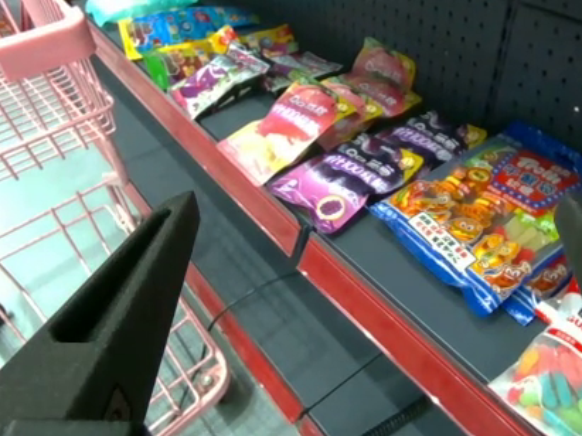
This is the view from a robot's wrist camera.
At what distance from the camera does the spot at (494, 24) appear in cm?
52.8
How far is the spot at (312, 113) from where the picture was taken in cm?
60.4
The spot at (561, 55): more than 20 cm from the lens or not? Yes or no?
Yes
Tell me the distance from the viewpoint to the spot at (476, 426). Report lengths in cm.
37.1
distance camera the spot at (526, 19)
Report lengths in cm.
49.1
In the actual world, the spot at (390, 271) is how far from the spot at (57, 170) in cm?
137.7
